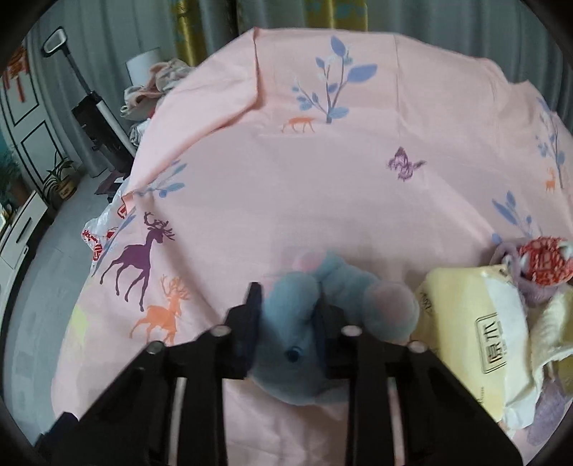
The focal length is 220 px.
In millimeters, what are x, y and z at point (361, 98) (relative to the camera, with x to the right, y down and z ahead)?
(136, -251, 331)

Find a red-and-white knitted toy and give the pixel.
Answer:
(544,265)

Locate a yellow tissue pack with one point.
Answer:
(472, 340)

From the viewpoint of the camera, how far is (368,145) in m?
0.291

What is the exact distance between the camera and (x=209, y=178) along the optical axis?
0.881 feet

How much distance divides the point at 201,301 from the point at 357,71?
1.414 ft

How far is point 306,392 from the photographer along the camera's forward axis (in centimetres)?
8.5

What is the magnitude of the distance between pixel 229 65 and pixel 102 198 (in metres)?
1.338

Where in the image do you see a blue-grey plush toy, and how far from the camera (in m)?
(297,344), 0.089 m

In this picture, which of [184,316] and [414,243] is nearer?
[184,316]

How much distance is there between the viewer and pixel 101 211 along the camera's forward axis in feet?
3.258

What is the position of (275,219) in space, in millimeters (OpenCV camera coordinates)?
(-12, -15, 219)

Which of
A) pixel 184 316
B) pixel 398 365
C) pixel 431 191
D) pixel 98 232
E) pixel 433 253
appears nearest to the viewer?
pixel 398 365

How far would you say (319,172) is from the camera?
26.0cm

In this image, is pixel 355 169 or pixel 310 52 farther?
pixel 310 52

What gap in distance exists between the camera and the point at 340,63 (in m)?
0.309

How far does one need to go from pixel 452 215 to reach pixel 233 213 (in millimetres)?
246

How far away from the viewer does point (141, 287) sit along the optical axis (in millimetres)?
174

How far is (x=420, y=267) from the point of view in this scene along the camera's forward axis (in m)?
0.173

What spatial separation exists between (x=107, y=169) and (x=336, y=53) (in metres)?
1.751
